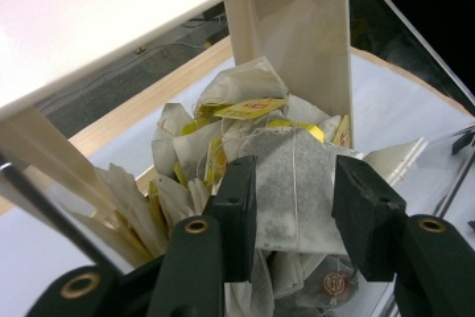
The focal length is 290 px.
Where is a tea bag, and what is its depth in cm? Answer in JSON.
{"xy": [174, 119], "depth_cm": 14.6}
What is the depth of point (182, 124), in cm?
14.9
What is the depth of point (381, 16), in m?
0.114
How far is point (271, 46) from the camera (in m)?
0.163
